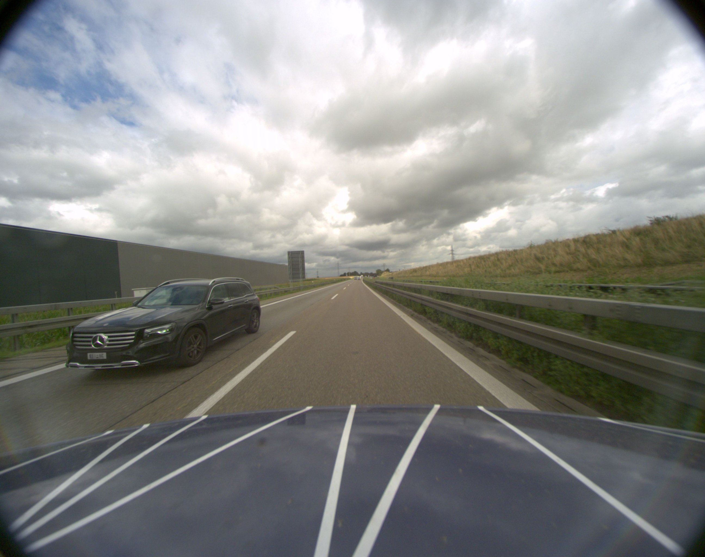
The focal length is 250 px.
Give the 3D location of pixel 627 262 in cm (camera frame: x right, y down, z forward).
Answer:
(2400, -168, 2175)

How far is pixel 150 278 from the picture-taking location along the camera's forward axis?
6752 centimetres

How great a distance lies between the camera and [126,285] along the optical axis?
60742 mm

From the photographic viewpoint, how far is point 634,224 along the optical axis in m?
25.5

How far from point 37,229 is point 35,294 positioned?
11.6 meters

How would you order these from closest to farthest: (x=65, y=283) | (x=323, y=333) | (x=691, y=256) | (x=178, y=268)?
(x=323, y=333) < (x=691, y=256) < (x=65, y=283) < (x=178, y=268)

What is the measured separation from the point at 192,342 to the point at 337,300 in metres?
13.9

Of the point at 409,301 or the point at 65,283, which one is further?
the point at 65,283

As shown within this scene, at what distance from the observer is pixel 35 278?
43907mm

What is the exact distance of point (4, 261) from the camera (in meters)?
40.3

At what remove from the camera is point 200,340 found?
4864 millimetres

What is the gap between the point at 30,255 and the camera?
142 ft

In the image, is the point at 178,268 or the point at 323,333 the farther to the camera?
the point at 178,268

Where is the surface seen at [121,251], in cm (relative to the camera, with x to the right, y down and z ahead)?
(-5654, -729, 6036)

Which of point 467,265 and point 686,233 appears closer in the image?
point 686,233

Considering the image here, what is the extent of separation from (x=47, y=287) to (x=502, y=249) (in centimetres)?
8692

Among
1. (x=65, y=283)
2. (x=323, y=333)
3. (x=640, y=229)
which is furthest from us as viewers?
(x=65, y=283)

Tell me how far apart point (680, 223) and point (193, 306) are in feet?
117

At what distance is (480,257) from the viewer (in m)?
56.5

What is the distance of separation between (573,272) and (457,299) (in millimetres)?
28271

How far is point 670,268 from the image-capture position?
1828 cm

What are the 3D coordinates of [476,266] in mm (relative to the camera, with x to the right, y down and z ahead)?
(25068, -2939, 50819)

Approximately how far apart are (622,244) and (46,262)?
281ft
